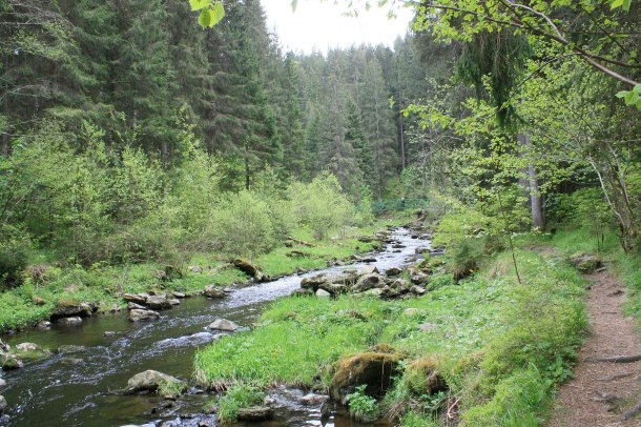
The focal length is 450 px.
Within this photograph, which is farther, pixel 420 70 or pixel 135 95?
pixel 420 70

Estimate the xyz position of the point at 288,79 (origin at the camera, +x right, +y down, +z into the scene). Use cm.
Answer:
(-402, -1679, 5619)

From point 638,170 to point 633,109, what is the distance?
185 inches

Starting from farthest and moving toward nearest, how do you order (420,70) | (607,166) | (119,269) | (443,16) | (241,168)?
(420,70), (241,168), (119,269), (607,166), (443,16)

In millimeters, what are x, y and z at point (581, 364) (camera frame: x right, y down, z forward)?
(3232, 1866, 5551)

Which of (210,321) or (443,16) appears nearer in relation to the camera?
(443,16)

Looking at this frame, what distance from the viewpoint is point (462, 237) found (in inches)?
590

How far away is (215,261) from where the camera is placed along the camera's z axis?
23.8 meters

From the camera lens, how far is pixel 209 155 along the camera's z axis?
35.3 metres

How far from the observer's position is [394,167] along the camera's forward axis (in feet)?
235

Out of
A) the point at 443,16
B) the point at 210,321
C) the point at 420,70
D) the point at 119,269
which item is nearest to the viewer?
the point at 443,16

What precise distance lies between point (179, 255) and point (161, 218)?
190 centimetres

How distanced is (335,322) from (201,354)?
3.40 metres

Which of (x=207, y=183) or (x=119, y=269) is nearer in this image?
(x=119, y=269)

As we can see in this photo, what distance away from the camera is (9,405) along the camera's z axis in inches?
312

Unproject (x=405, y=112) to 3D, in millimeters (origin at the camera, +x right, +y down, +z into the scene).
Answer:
(1082, -1297, 5734)

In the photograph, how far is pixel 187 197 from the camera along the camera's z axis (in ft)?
80.8

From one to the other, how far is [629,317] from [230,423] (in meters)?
6.55

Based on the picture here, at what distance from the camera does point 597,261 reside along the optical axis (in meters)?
11.4

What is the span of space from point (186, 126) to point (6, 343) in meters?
21.5

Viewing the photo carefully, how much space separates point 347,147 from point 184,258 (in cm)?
3852

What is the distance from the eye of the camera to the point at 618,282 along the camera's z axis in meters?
9.48

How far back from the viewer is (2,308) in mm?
13125
